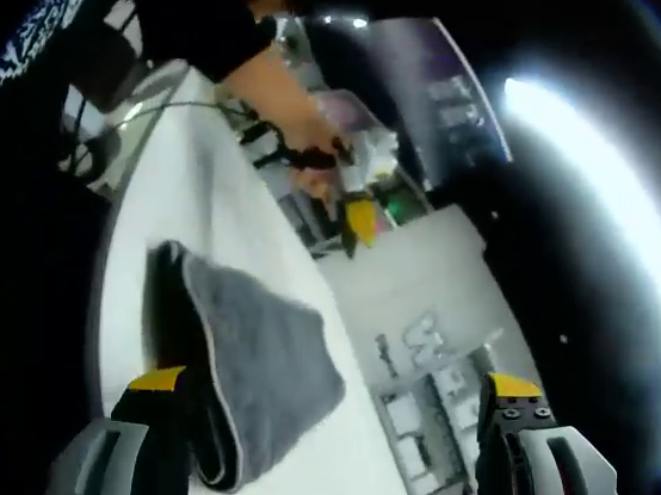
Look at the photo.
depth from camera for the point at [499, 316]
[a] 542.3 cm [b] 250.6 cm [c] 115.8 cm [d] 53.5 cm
[b]
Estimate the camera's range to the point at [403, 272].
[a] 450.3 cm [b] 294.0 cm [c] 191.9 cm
[b]
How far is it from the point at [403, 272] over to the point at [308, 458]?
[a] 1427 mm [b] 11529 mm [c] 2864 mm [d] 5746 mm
[c]
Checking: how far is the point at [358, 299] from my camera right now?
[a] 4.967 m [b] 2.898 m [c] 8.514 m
[b]
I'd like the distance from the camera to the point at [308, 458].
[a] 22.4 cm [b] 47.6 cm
[a]
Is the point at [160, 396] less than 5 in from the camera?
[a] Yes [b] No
[a]
